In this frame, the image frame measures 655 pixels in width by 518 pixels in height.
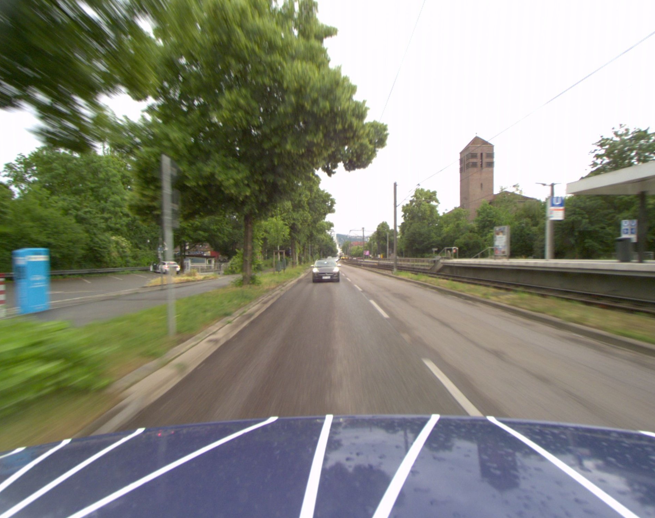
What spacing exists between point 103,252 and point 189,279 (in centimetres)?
1228

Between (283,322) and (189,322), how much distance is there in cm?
227

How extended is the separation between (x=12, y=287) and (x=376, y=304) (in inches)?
905

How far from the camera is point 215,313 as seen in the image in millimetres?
8118

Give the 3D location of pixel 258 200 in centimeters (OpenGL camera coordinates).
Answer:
(-265, 228, -1221)

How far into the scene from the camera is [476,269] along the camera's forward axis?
20.2 metres

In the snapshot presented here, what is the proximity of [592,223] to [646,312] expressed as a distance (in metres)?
35.2

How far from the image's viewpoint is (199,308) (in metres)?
8.87

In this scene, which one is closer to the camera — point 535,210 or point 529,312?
point 529,312

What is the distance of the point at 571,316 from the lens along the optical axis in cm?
729

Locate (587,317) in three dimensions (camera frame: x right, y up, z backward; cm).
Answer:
(589, -131, -706)

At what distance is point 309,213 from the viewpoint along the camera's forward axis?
109 feet

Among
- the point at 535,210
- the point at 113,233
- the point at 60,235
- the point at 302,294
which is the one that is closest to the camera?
the point at 302,294

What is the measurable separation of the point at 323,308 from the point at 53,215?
25293 millimetres

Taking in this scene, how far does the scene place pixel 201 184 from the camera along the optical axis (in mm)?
12044

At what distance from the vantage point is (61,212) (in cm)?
2695

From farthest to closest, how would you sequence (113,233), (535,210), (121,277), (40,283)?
(535,210)
(113,233)
(121,277)
(40,283)

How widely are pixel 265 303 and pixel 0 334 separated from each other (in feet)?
24.2

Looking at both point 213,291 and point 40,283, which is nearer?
point 40,283

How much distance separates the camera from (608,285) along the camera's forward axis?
10866mm

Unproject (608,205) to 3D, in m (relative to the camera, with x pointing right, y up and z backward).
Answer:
(32.21, 6.09, -35.58)

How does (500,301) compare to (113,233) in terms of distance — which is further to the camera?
(113,233)

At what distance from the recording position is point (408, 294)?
1316 centimetres
